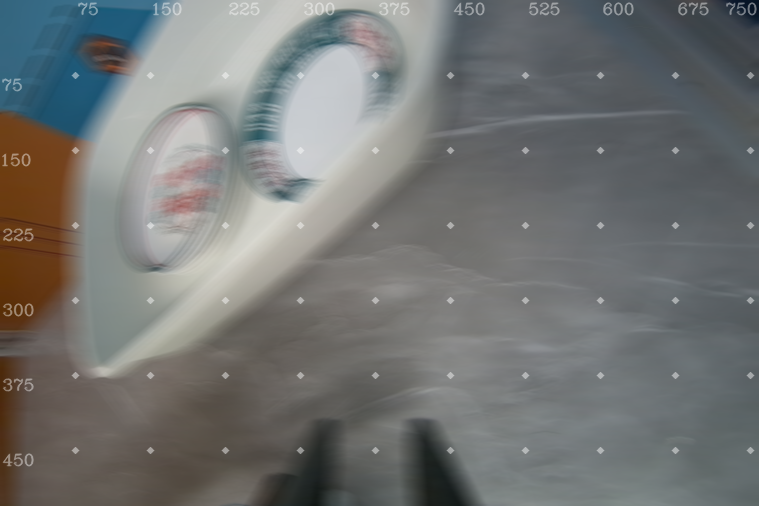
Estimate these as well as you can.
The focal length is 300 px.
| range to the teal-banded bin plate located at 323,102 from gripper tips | 12 inches |
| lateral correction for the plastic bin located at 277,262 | 3 inches left |
